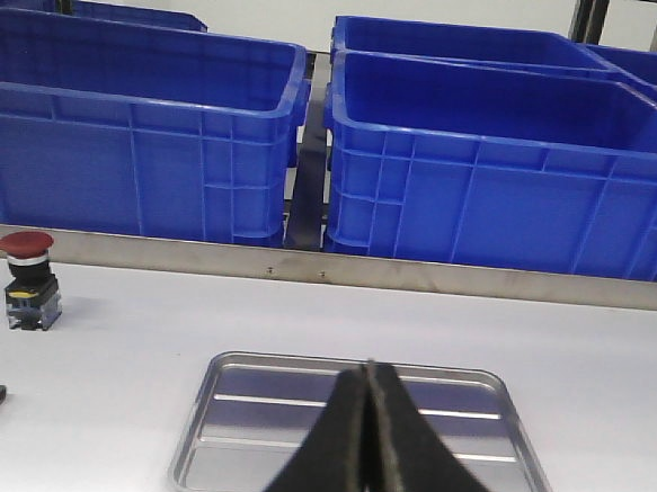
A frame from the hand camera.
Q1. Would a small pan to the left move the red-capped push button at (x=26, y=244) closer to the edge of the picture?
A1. no

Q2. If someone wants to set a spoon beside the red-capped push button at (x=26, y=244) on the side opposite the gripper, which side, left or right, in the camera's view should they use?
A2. left

